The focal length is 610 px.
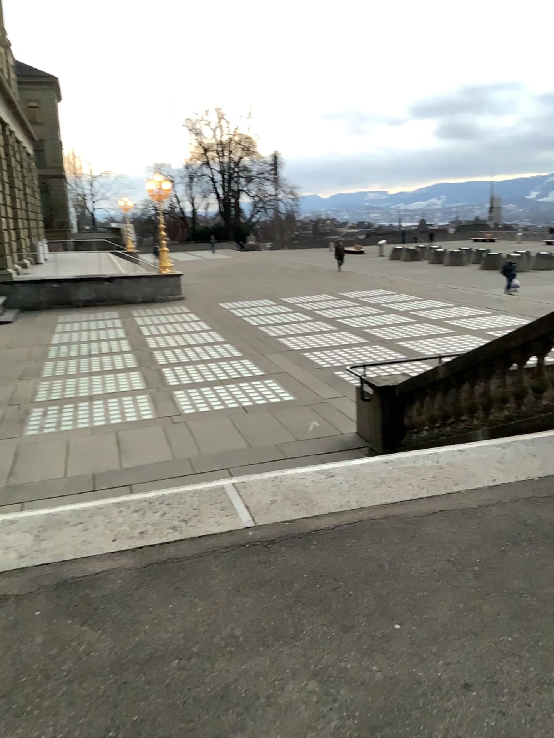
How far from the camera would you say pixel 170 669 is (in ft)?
7.00

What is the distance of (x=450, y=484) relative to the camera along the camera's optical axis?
3525 mm

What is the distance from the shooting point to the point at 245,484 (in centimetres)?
367

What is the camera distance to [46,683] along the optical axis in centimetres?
209

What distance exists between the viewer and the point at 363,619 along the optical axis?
2.37 metres

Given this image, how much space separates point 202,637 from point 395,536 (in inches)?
43.5

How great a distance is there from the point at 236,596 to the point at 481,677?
98 centimetres

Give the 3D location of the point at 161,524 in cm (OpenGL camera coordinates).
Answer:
(-59, -85, -317)

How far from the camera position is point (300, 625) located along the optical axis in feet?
7.69

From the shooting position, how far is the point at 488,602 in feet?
8.04

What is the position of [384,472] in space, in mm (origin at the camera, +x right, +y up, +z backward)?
(657, -682, -3729)

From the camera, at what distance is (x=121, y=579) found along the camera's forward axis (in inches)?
106

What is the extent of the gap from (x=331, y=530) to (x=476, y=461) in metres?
1.28

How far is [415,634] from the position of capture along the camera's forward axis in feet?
7.50

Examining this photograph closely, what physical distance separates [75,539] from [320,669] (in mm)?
1488

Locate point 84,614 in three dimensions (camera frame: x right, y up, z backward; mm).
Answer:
(-771, -1017, -2457)
